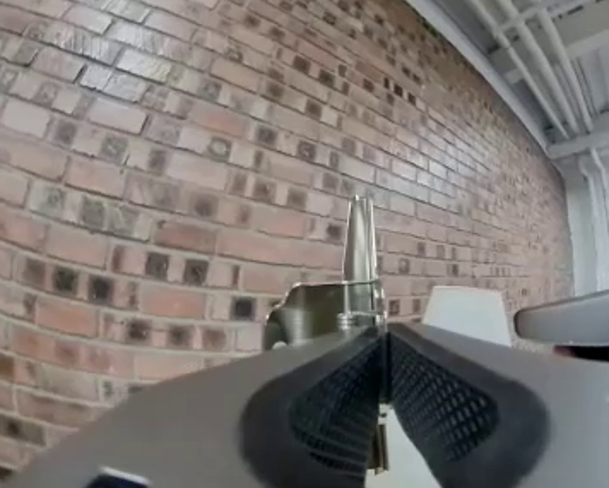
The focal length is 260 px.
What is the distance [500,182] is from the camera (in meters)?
1.049

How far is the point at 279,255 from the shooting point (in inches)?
21.82

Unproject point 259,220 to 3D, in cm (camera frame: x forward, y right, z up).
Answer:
(53.6, -9.3, 4.7)

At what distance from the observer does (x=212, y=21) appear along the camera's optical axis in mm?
467

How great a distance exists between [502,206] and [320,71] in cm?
109.6

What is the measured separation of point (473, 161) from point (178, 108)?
43.17 inches

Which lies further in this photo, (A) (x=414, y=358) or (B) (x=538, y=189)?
(B) (x=538, y=189)

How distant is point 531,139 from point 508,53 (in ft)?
2.751

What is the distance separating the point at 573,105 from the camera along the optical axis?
119.2 cm

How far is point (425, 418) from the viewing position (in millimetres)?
81

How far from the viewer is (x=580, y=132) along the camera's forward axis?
4.405ft

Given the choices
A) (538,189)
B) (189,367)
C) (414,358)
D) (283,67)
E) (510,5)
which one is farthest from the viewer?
(538,189)

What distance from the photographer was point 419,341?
0.090 m

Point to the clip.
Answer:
(358, 262)

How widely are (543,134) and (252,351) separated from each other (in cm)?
286.0

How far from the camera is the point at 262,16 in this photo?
1.697 feet

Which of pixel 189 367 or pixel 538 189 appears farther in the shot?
pixel 538 189

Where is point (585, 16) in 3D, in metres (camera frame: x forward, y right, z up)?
(0.573, 1.692, 1.392)
